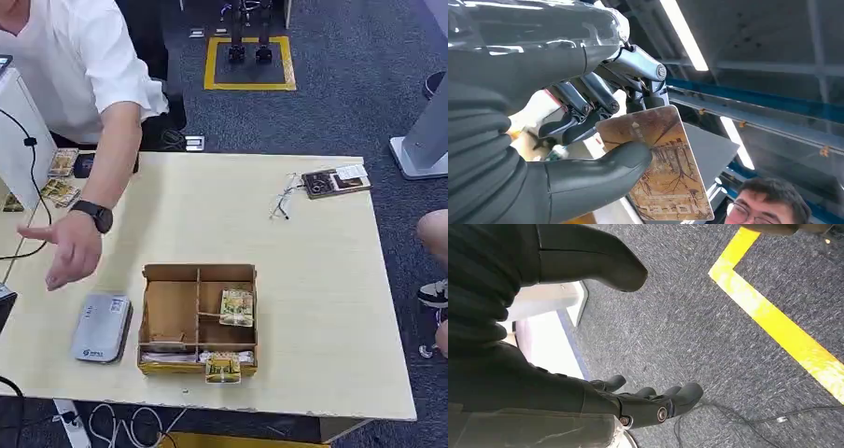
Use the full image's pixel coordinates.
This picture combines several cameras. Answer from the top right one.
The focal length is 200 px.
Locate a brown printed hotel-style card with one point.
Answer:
[660,163]

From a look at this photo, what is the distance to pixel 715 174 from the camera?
0.378 metres
